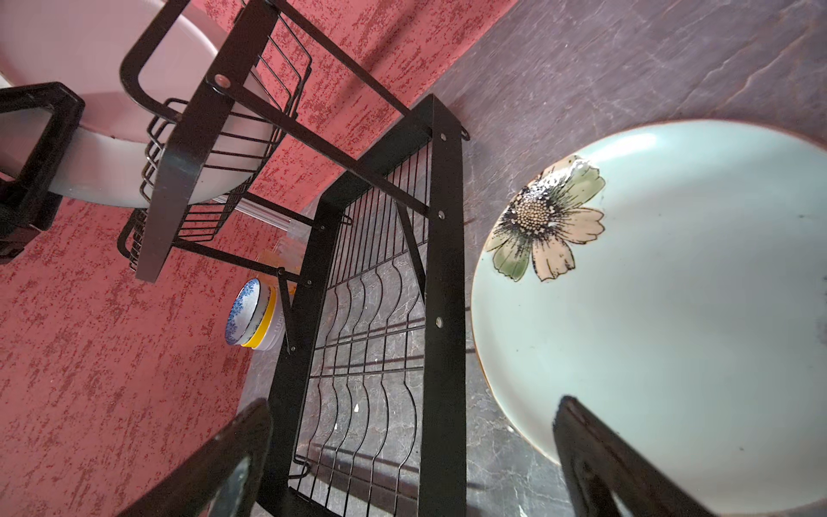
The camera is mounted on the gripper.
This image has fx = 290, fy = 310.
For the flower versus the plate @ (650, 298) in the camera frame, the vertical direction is up.
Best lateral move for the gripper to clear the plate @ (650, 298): left.
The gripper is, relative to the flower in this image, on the left.
